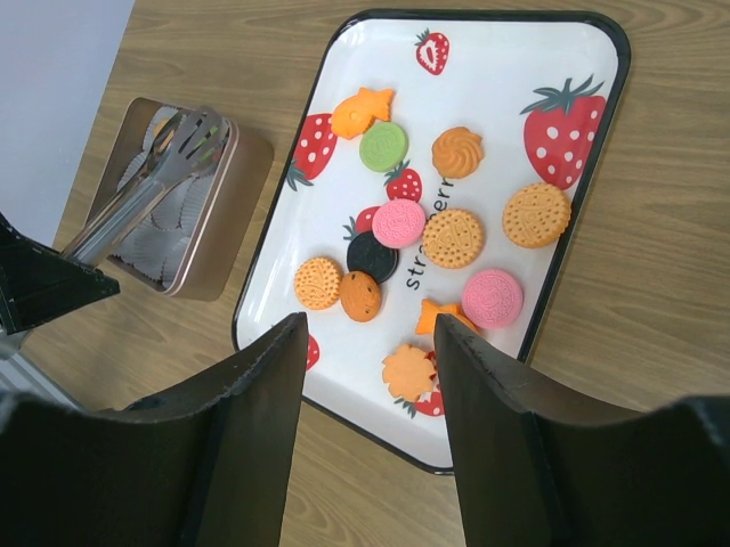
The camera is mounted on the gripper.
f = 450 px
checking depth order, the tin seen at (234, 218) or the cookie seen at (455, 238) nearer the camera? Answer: Looks like the cookie.
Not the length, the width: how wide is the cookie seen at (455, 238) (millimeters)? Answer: The cookie seen at (455, 238): about 48 mm.
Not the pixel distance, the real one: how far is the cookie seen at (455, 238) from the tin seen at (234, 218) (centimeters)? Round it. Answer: They're about 23 cm apart.
